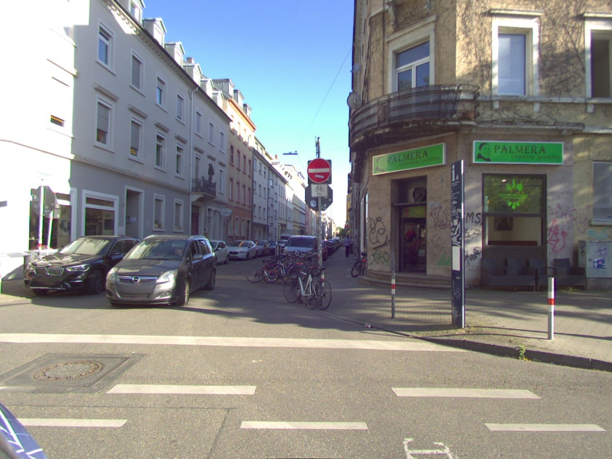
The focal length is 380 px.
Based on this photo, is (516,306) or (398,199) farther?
(398,199)

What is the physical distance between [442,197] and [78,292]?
10251 mm

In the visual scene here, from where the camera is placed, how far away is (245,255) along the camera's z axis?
91.8 feet

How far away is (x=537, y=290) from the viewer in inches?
411

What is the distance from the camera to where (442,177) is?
1089 cm

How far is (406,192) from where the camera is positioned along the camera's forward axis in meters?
12.3

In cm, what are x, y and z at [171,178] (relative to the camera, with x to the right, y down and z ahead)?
(-843, -312, 2395)

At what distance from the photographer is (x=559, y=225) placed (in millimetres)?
10503

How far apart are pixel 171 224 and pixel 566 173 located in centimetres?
2069

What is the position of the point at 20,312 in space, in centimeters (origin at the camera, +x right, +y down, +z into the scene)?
(-612, 173, 818)

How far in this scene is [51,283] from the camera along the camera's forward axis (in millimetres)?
9942

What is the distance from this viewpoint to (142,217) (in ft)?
67.8

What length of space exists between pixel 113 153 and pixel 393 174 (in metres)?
13.2

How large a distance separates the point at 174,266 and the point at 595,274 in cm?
1080

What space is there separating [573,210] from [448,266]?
3.73m

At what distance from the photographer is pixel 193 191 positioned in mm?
26968

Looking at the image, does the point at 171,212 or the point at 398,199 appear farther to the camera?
the point at 171,212

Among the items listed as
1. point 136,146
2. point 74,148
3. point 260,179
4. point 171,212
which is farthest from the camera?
point 260,179

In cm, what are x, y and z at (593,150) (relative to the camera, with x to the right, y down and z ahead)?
(805, -216, 1070)

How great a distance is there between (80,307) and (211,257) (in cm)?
361

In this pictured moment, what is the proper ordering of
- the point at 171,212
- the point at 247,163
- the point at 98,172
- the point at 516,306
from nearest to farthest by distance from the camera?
the point at 516,306
the point at 98,172
the point at 171,212
the point at 247,163

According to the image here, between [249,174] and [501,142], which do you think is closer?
[501,142]

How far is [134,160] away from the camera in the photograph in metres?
19.8
